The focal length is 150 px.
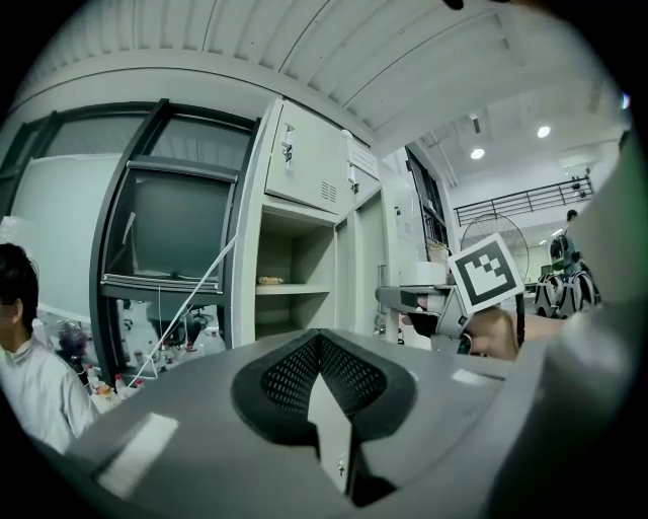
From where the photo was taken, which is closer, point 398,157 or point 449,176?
point 398,157

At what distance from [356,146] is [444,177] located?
6.234m

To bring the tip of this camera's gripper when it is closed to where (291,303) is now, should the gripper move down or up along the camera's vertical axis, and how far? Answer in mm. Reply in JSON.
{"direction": "down", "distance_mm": 187}

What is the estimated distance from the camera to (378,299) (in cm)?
22.4

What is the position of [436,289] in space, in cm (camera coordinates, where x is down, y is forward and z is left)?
(3.8, 16.0, -14.2)

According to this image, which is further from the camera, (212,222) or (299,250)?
(212,222)

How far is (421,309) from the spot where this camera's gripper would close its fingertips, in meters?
0.141

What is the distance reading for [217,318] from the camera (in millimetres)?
937

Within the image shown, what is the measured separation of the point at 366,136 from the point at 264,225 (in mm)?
1650

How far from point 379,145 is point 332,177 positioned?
1.508 meters

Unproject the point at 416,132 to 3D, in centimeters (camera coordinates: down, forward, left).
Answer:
(-130.9, 115.4, -98.5)

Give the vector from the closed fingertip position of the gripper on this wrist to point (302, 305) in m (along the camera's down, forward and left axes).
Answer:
(0.164, 0.577, 0.096)

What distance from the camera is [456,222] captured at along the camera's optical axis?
4278mm

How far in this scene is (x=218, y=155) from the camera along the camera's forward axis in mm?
974

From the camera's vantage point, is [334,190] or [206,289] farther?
[206,289]

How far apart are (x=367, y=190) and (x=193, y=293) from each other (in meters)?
0.888

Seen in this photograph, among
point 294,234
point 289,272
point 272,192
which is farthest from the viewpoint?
point 289,272

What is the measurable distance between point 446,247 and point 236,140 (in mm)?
3201

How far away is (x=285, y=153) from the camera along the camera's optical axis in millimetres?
385

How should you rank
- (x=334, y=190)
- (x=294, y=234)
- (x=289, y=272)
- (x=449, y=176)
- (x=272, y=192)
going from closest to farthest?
(x=272, y=192) < (x=334, y=190) < (x=294, y=234) < (x=289, y=272) < (x=449, y=176)

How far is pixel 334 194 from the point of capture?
50.2 centimetres

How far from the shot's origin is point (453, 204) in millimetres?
4453

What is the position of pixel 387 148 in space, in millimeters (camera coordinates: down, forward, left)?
(-1280, 1464, -765)

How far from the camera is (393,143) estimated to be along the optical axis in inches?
54.27

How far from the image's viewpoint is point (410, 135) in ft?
3.988

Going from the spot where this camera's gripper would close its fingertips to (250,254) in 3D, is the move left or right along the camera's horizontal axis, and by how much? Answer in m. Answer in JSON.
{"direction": "left", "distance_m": 0.172}

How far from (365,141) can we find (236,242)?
175.4 cm
